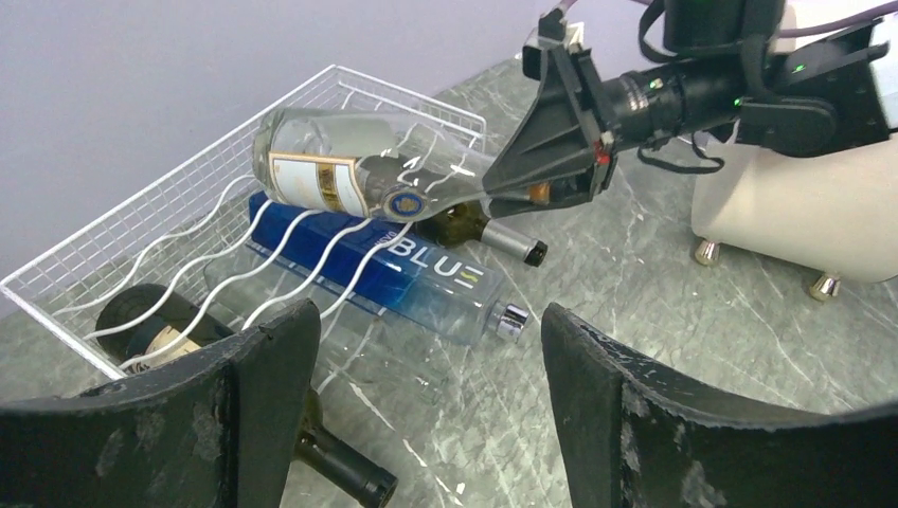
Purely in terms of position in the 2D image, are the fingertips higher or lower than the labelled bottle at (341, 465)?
higher
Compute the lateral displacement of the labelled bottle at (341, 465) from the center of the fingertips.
7.3 cm left
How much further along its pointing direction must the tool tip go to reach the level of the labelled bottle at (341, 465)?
1.1 cm
